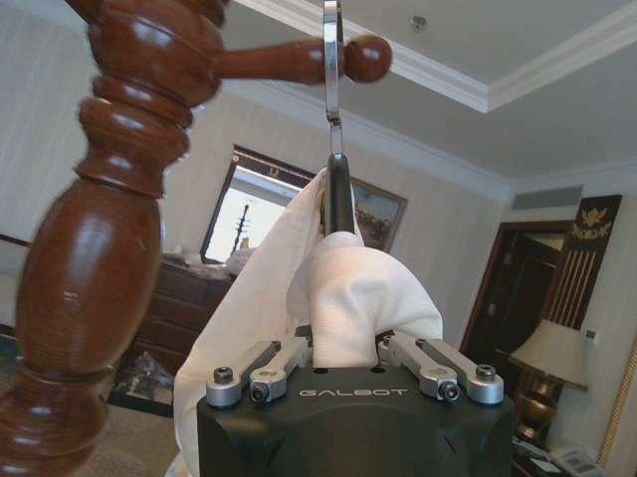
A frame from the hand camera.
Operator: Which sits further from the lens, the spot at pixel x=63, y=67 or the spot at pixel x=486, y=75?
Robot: the spot at pixel x=63, y=67
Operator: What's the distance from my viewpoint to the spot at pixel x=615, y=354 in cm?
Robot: approximately 226 cm
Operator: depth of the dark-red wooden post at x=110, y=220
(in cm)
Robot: approximately 26 cm
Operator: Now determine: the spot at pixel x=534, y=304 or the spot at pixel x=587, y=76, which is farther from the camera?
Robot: the spot at pixel x=534, y=304
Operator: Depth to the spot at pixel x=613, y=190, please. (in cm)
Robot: approximately 264 cm
